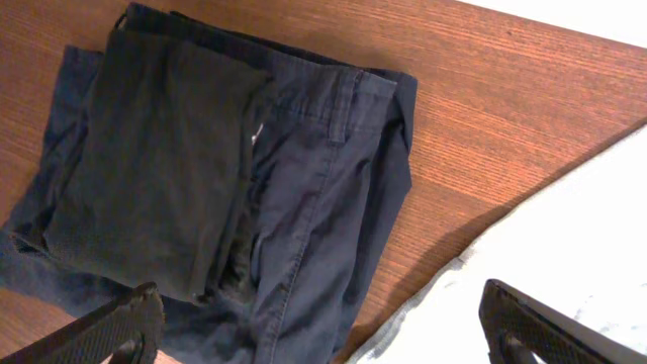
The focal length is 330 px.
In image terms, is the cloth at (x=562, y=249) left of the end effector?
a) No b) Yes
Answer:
a)
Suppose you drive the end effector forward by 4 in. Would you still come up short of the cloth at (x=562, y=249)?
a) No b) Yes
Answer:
b)
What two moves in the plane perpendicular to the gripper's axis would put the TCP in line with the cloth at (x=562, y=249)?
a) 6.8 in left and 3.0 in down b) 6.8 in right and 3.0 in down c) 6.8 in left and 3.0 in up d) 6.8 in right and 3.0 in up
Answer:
b)
